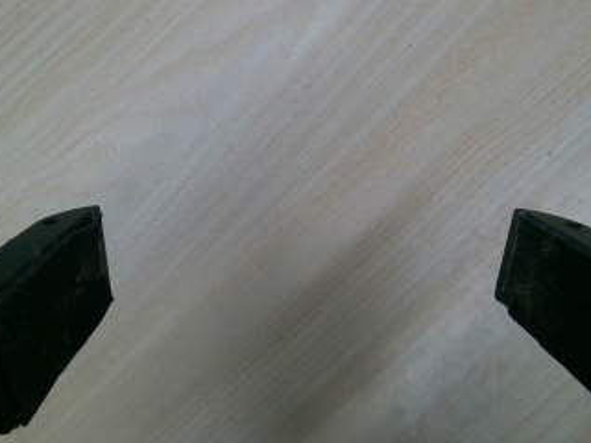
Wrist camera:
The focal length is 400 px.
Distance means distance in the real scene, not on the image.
| the spot at (45,242) / the spot at (473,344) distance | 13.3 cm |
| the spot at (45,242) camera distance | 6.9 cm |
| Distance (the spot at (242,137), the spot at (508,168)) | 9.6 cm |
